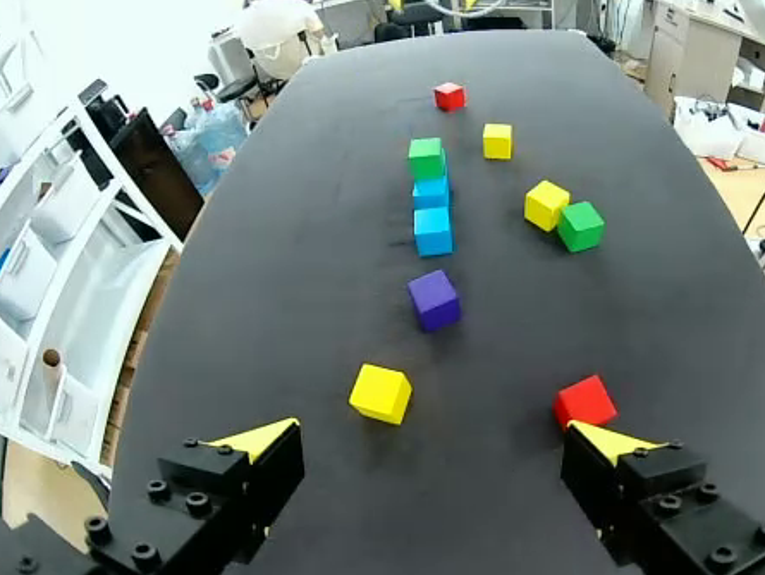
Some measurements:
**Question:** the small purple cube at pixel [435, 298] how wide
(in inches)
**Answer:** I'd estimate 1.3 in.

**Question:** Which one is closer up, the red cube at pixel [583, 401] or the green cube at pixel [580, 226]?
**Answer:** Going with the red cube.

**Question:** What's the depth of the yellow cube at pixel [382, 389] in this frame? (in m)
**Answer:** About 0.231 m from the camera.

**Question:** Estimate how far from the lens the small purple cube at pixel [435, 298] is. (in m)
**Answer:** Close to 0.265 m.

